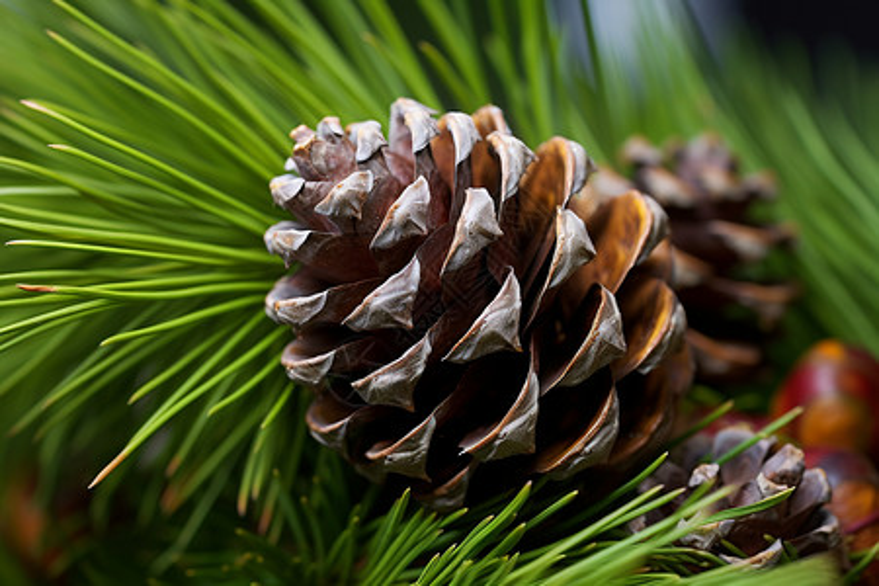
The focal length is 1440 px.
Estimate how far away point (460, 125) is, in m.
0.218
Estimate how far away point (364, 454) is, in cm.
22.5
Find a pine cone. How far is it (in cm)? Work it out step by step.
Pixel: (473, 303)
Edges: (274, 186), (669, 420)
Size in the image = sqrt((669 - 274)**2 + (420 - 186)**2) = 459 px
True size ~ 7.0 cm
Distance = focal length * true size / size in the image = 1440 * 7.0 / 459 = 22.0 cm
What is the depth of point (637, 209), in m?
0.230
